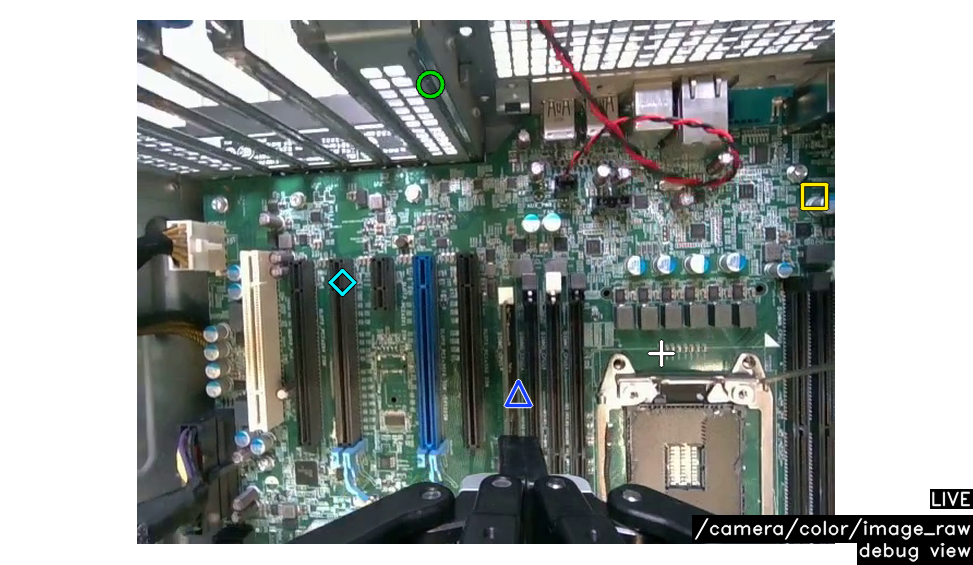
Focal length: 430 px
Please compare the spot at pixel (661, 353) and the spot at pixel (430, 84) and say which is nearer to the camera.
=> the spot at pixel (430, 84)
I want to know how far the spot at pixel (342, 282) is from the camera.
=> 20.0 centimeters
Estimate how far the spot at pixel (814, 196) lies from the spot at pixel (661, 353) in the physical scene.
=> 9.5 centimeters
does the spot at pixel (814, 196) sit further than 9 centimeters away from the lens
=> yes
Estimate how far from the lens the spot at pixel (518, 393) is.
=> 20.1 centimeters
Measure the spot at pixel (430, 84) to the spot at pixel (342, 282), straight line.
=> 10.9 centimeters
